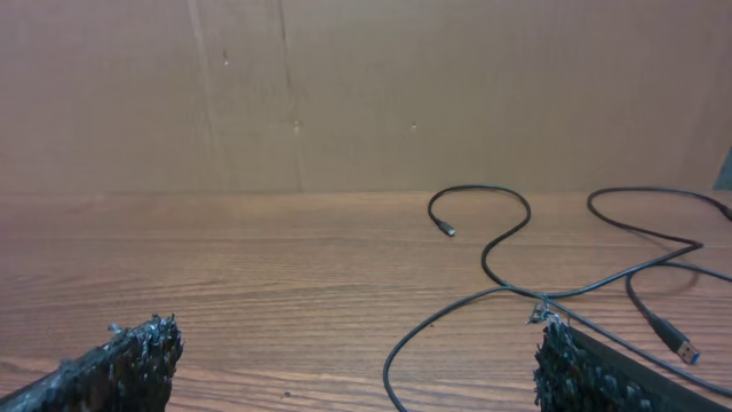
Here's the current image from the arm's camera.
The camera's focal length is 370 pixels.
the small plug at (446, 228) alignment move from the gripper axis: Right: 11cm, down: 17cm.
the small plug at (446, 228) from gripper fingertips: 42cm.
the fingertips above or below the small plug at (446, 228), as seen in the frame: Below.
